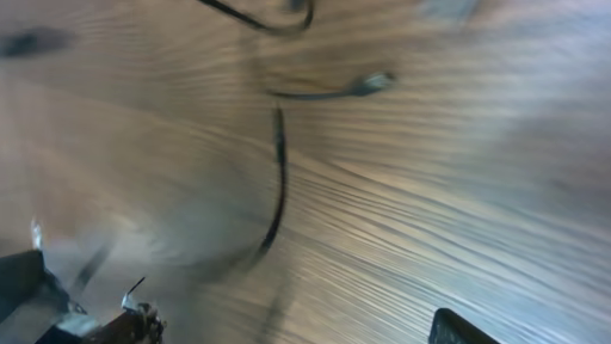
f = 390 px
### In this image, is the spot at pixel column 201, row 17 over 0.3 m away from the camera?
Yep.

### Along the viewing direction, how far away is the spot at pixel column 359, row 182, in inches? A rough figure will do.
Roughly 11 in.

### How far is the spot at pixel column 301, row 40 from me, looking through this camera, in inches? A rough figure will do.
Roughly 12 in.

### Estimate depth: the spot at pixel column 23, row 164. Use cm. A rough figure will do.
Roughly 81 cm.

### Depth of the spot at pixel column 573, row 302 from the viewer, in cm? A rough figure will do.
Roughly 21 cm.

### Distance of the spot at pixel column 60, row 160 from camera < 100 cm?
Yep.

